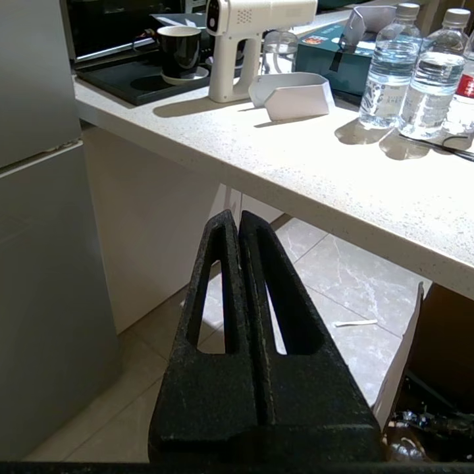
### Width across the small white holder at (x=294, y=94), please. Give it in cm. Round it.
About 14 cm.

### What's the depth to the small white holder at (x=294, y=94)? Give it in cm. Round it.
About 72 cm.

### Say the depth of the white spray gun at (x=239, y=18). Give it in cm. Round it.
About 72 cm.

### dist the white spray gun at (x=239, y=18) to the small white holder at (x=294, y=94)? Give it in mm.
About 159 mm.

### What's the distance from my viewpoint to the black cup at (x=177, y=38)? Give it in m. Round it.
About 0.81 m.

